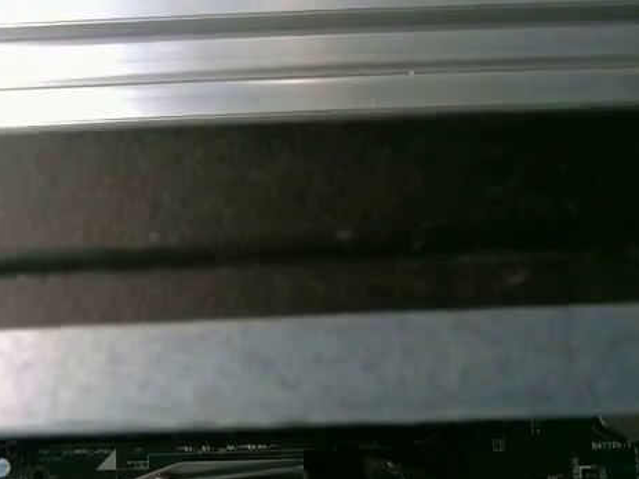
1. Tell me the depth offset from the point at (x=254, y=465) to the point at (x=398, y=93).
1.7 in
2. State how much farther from the camera the point at (x=178, y=44) is than the point at (x=420, y=454).
1.5 in
3. Report the depth value at the point at (x=480, y=36).
8.6 in
